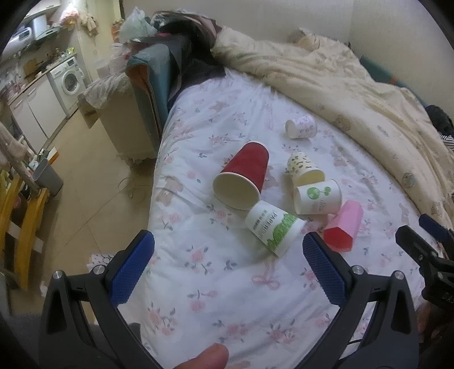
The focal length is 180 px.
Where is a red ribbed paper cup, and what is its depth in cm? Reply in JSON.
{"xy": [238, 185], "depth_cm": 27.6}
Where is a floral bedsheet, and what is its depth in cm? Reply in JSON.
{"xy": [210, 285], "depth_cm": 23.0}
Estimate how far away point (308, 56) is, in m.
0.794
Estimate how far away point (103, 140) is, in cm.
113.9
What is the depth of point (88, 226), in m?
0.738
